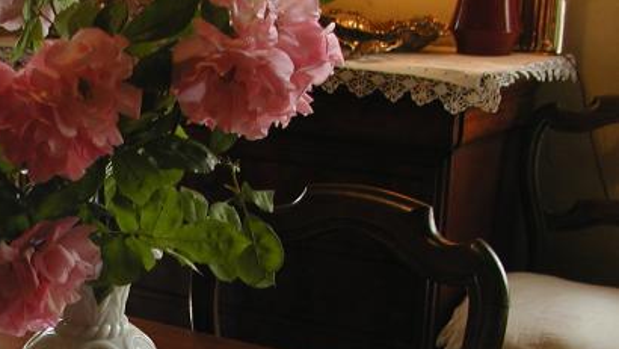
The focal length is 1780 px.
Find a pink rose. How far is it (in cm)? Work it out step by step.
Pixel: (67, 105)
Endpoints: (15, 162), (124, 38)
Apparent span = sqrt((124 - 15)^2 + (162 - 38)^2) = 165 px
True span: about 13.9 cm
Depth = focal length * true span / apparent span = 1780 * 13.9 / 165 = 150.0 cm
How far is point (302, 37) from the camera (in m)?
1.566
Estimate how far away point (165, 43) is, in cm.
157.6
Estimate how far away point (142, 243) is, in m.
1.639
